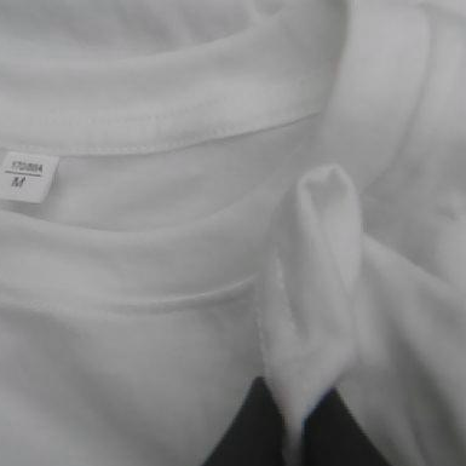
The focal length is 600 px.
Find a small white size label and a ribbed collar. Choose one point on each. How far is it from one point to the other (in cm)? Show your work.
Small white size label: at (22, 179), depth ≈ 16.8 cm
Ribbed collar: at (174, 115), depth ≈ 15.8 cm
Offset across the image ≈ 4.7 cm
Depth offset = 16.8 - 15.8 = 1.0 cm
Straight-line distance = √(offset across the image² + depth offset²) = √(4.7² + 1.0²) = 4.8 cm
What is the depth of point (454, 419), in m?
0.132
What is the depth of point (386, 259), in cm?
14.1
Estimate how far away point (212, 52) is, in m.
0.156
